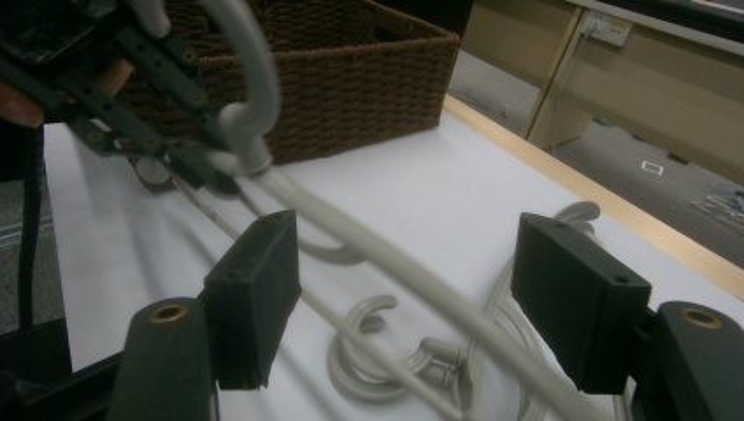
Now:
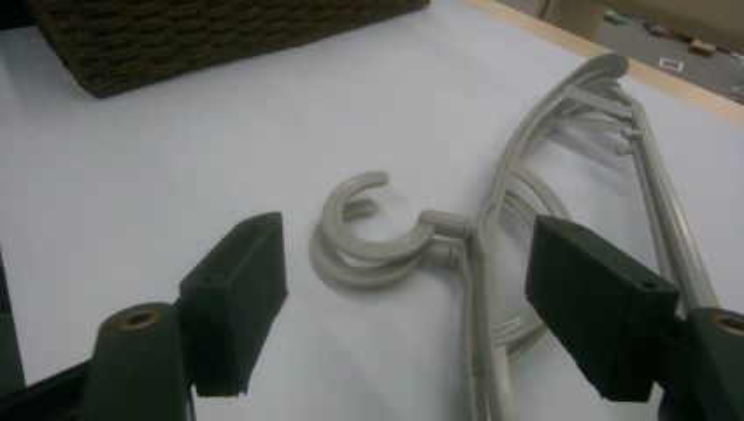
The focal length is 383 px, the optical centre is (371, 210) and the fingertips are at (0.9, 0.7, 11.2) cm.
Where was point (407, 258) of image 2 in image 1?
[410, 378]
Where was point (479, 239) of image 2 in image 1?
[469, 370]
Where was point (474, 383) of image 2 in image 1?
out of view
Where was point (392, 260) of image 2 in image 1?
[396, 379]
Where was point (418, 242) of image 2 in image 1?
[419, 366]
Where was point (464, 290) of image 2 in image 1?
[453, 410]
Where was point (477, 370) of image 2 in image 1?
out of view
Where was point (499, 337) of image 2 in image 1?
out of view
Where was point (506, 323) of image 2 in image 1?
out of view
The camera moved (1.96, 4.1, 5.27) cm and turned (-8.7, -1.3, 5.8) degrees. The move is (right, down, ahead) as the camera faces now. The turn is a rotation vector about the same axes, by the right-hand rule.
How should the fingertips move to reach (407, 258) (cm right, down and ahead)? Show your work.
Match in image 1: (410, 378)
Lens distortion: small
Without the rotation = (410, 378) rotated by (8.7, 1.3, -5.8) degrees = (430, 308)
Shift in y = 308 − 258 = 50 px
Pixels from centre = 308 − 210 = 98 px
Depth = (focal length × move down − pixels from centre × move ahead) ÷ shift = (383 × 4.1 − 98 × 5.27) ÷ 50 = (1570.3 − 516.46) ÷ 50 = 1053.84 ÷ 50 = 21.1 cm
Right of the camera = (x − centre x) × depth ÷ focal length = (407 − 371) × 21.1 ÷ 383 = 2.0 cm
Down from the camera = (y − centre y) × depth ÷ focal length = (258 − 210) × 21.1 ÷ 383 = 2.6 cm
From the fingertips = (right, down, depth) − fingertips = (2.0, 2.6, 21.1) − (0.9, 0.7, 11.2) = (1.1, 1.9, 9.9) cm
Is that point where the fingertips would close? no
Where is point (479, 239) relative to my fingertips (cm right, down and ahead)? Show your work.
Match in image 1: (469, 370)
Lens distortion: small
Without the rotation = (469, 370) rotated by (8.7, 1.3, -5.8) degrees = (486, 296)
Shift in y = 296 − 239 = 57 px
Pixels from centre = 296 − 210 = 86 px
Depth = (focal length × move down − pixels from centre × move ahead) ÷ shift = (383 × 4.1 − 86 × 5.27) ÷ 57 = (1570.3 − 453.22) ÷ 57 = 1117.08 ÷ 57 = 19.6 cm
Right of the camera = (x − centre x) × depth ÷ focal length = (479 − 371) × 19.6 ÷ 383 = 5.5 cm
Down from the camera = (y − centre y) × depth ÷ focal length = (239 − 210) × 19.6 ÷ 383 = 1.5 cm
From the fingertips = (right, down, depth) − fingertips = (5.5, 1.5, 19.6) − (0.9, 0.7, 11.2) = (4.6, 0.8, 8.4) cm
Is that point where the fingertips would close? no
